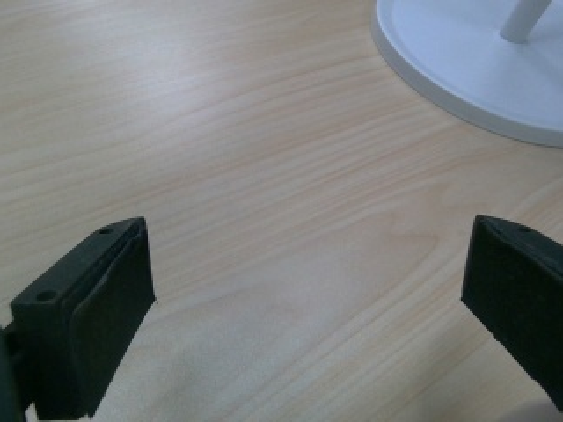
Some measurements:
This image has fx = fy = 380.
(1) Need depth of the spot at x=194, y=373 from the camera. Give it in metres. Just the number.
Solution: 0.137
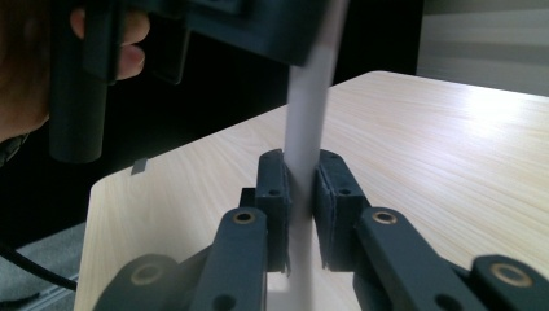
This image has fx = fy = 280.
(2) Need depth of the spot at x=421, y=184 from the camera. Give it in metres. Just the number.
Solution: 0.280
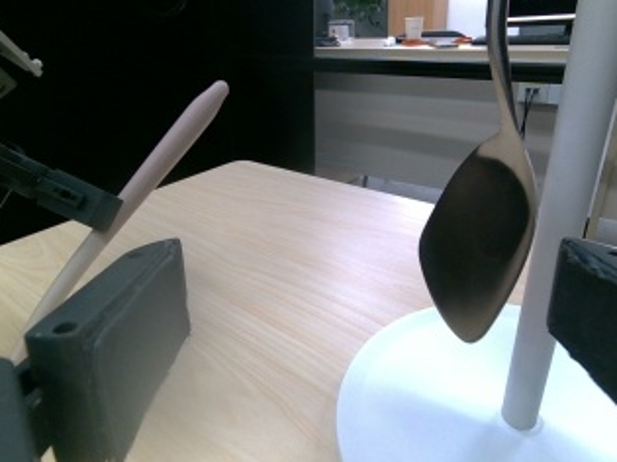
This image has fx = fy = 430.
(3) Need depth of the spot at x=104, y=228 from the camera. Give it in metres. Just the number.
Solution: 0.255
